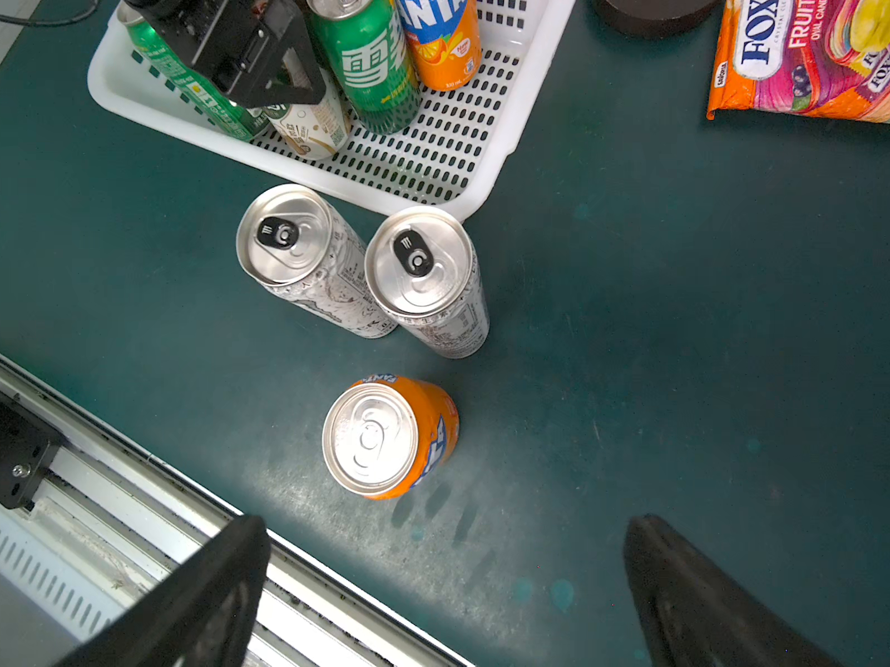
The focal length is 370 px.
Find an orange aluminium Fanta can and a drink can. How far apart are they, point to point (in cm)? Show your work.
Orange aluminium Fanta can: at (392, 418), depth ~ 20.3 cm
Drink can: at (300, 248), depth ~ 19.7 cm
Gap in the image plane ~ 9.7 cm
Depth gap = 20.3 - 19.7 = 0.6 cm
Total distance = sqrt(gap in the image plane**2 + depth gap**2) = sqrt(9.7**2 + 0.6**2) = 9.7 cm
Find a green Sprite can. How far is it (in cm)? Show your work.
Pixel: (355, 26)
Edges: (334, 72), (407, 47)
Apparent size = sqrt((407 - 334)**2 + (72 - 47)**2) = 77 px
Physical size ~ 6.0 cm
Depth = focal length * physical size / apparent size = 370 * 6.0 / 77 = 28.8 cm
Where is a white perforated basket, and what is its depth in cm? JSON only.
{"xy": [436, 165], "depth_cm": 36.0}
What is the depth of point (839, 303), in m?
0.288
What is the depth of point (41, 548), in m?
0.338
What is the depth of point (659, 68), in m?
0.351
